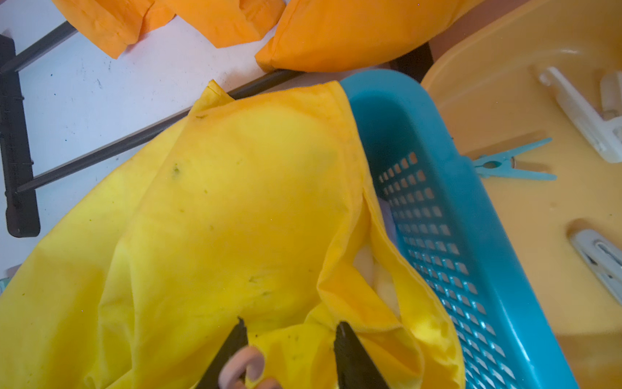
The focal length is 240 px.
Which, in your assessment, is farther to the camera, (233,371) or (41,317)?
(41,317)

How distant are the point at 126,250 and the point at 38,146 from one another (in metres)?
0.42

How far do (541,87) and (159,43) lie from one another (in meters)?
0.40

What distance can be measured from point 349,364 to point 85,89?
1.548 feet

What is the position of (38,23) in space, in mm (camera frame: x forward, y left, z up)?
(365, 442, 260)

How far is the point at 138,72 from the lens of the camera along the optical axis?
313 millimetres

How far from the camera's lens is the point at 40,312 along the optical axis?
174 millimetres

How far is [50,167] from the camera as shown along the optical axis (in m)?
0.35

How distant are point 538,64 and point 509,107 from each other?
0.04 meters

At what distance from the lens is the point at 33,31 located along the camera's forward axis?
368 mm

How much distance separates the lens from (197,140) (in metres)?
0.13

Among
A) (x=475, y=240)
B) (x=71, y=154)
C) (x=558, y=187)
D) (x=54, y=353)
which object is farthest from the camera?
(x=71, y=154)

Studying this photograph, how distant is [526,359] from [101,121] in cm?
47.9

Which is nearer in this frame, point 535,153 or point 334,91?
point 334,91

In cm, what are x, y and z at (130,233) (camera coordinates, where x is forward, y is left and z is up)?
(12.8, 10.1, -2.0)

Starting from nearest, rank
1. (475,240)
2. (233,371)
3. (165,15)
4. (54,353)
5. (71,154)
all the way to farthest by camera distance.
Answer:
(233,371), (475,240), (54,353), (165,15), (71,154)

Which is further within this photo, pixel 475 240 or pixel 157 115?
pixel 157 115

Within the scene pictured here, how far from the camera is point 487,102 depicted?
0.709 ft

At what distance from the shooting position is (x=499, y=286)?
12.2cm

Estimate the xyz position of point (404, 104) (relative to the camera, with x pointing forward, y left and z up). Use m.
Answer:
(0.134, -0.049, 0.045)

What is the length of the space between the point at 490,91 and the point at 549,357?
0.598ft

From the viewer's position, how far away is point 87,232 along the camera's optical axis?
18.4 centimetres

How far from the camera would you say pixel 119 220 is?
17.8 centimetres
